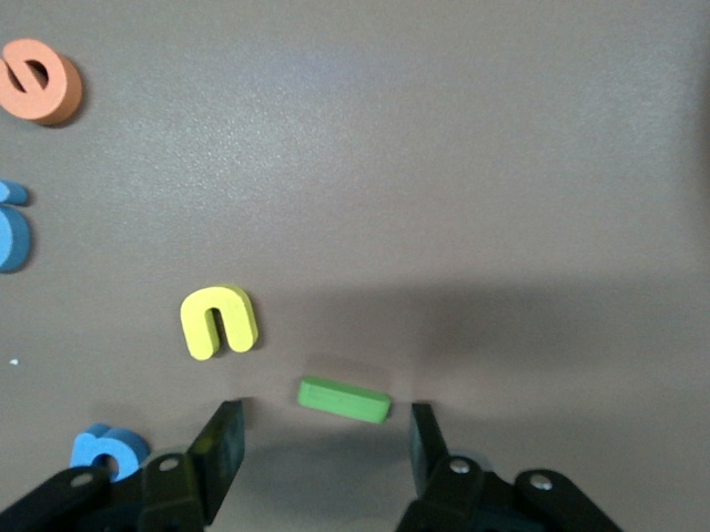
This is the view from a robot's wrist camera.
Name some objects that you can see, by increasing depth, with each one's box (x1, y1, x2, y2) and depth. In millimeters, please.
orange foam letter: [0, 39, 83, 125]; 141 mm
blue foam letter: [0, 181, 31, 273]; 146 mm
yellow foam letter: [181, 285, 258, 360]; 147 mm
green block: [298, 376, 390, 423]; 149 mm
blue foam letter: [70, 423, 150, 482]; 151 mm

